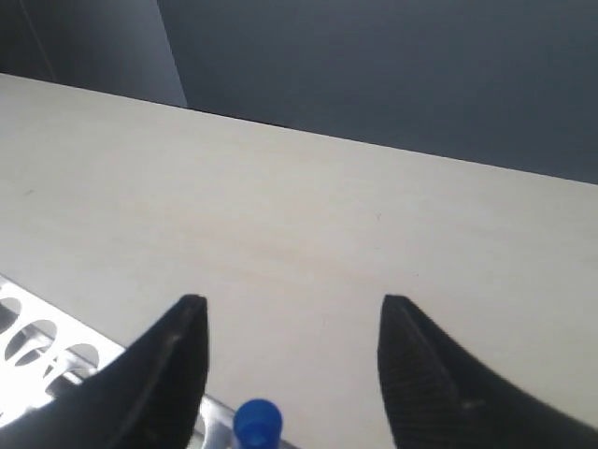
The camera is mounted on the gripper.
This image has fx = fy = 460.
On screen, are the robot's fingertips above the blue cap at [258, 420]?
yes
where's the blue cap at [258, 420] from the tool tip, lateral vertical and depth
0.9 centimeters left, 1.1 centimeters down, 2.0 centimeters back
